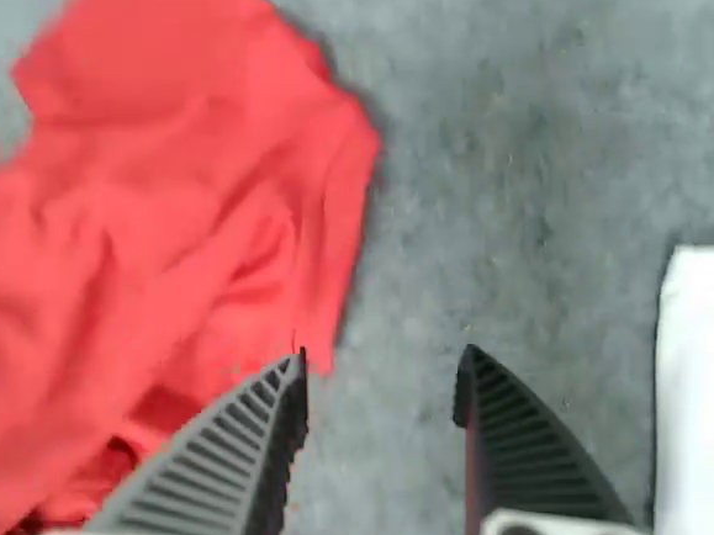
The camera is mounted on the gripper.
What's the distance from my viewpoint to the red shirt at (173,213)? Roughly is fine.
=> 8 inches
What's the distance from my viewpoint to the surface at (440,400)? Roughly is fine.
=> 10 inches
What's the distance from my viewpoint to the surface at (474,171)? Roughly is fine.
=> 9 inches
